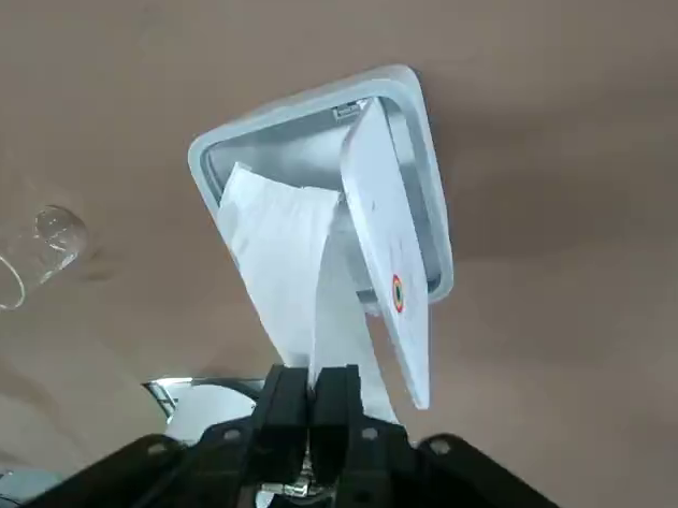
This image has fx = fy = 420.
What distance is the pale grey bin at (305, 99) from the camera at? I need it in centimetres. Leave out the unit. 24.6
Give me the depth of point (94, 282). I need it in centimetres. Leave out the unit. 51.7
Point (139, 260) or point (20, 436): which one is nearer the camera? point (139, 260)
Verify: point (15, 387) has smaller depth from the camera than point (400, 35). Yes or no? No
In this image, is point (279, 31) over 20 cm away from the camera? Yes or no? Yes
